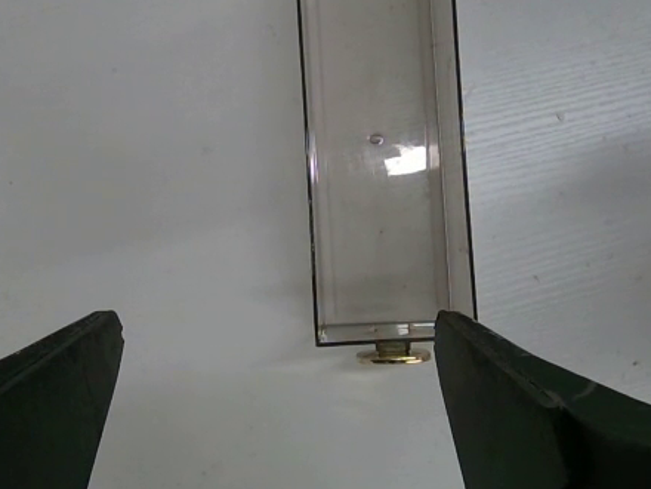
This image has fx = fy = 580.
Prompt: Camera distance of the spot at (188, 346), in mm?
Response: 346

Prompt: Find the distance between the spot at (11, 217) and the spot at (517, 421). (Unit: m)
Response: 0.347

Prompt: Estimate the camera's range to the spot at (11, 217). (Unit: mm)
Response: 351

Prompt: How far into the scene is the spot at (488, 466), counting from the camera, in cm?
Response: 10.8

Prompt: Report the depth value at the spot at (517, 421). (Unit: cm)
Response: 9.4

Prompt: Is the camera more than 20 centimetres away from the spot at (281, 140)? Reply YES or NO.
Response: YES.

